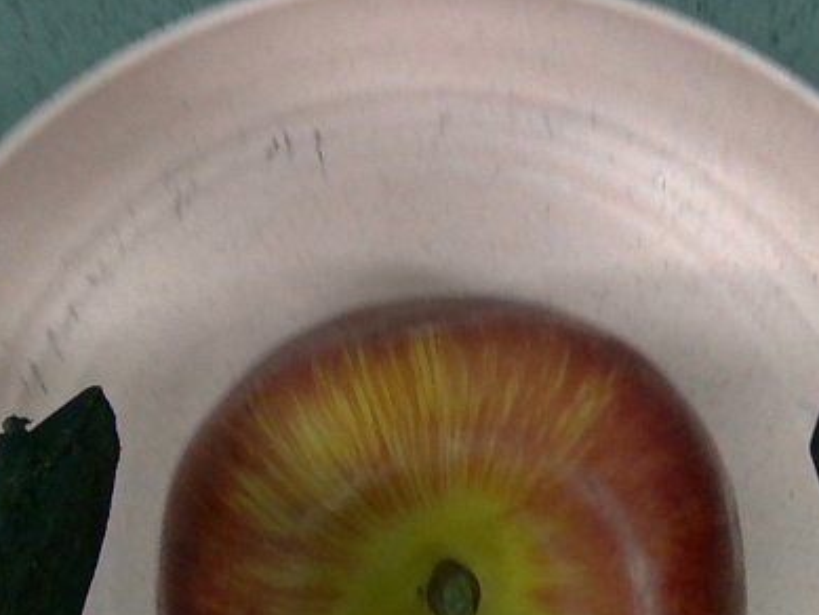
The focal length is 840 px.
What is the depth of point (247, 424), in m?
0.102
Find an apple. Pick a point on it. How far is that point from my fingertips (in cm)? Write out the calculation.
Where the fingertips would meet: pixel (465, 417), depth ≈ 10.2 cm
Apple: pixel (449, 538), depth ≈ 9.4 cm
Forward = object depth - fingertip depth = 9.4 - 10.2 = -0.8 cm
Right of the fingertips ≈ -0.2 cm
Down from the fingertips ≈ 1.2 cm
Distance = sqrt(forward^2 + right^2 + down^2) = sqrt((-0.8)^2 + (-0.2)^2 + 1.2^2) = 1.5 cm
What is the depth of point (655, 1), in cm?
20.2
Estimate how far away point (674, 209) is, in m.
0.176
